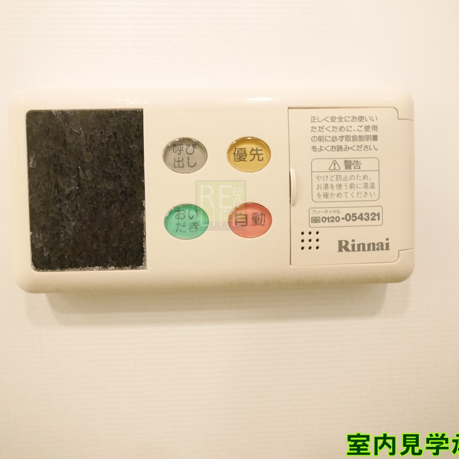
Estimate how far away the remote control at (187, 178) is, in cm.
13.4
